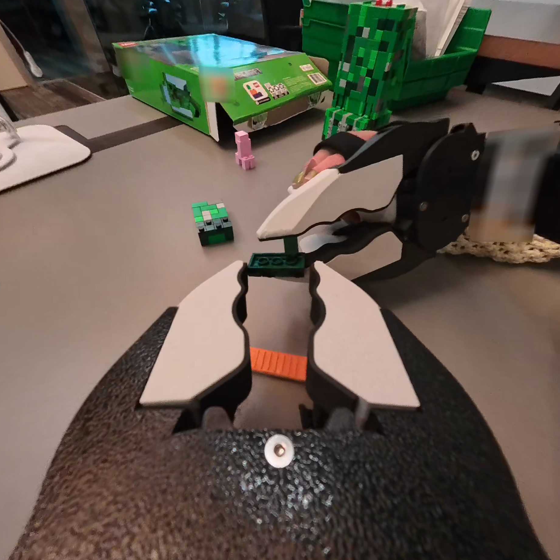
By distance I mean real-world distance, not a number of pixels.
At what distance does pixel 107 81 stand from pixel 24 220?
11.452 feet

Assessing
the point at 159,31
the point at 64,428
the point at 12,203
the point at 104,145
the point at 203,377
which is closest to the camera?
the point at 203,377

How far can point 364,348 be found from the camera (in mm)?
77

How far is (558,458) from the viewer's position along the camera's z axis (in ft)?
0.460

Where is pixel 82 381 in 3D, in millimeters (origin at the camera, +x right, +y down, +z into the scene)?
(-127, 66, 155)

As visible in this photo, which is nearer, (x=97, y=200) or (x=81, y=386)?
(x=81, y=386)

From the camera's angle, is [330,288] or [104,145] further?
[104,145]

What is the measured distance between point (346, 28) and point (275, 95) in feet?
0.386

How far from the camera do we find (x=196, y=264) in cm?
22.1

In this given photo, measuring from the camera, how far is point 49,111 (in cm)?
212.3

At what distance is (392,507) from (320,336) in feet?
0.147

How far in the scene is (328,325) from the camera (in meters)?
0.086

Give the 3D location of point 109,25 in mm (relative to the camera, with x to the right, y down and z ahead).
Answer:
(-1546, -2308, 2222)

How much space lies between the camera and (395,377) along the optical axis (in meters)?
0.069

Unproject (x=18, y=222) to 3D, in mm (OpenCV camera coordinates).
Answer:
(-267, -58, 247)

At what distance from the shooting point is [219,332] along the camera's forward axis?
8.2cm

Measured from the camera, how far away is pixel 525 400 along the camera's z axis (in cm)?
15.9

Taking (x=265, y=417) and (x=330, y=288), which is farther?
(x=265, y=417)

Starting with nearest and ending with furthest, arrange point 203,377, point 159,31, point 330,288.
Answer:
point 203,377, point 330,288, point 159,31

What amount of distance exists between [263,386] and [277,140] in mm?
369

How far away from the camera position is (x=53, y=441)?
13.5 cm

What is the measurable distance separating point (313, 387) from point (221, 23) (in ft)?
12.644
